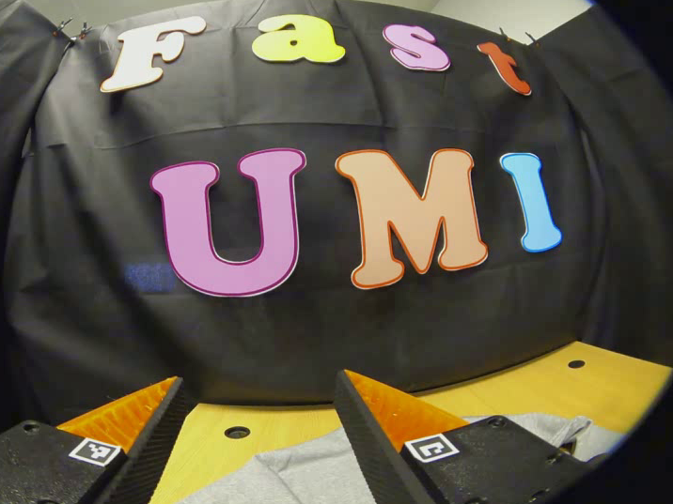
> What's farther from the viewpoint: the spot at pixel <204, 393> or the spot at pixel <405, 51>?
The spot at pixel <405, 51>
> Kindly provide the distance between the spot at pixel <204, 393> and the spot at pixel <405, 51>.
118.6 cm
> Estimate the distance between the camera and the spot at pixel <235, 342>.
59.0 cm
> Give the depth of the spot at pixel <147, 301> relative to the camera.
53.5 cm
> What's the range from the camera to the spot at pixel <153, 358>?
54.1 cm
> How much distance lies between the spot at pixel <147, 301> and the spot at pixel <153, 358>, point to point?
15.3 cm
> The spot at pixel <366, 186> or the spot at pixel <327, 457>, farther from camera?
The spot at pixel <366, 186>
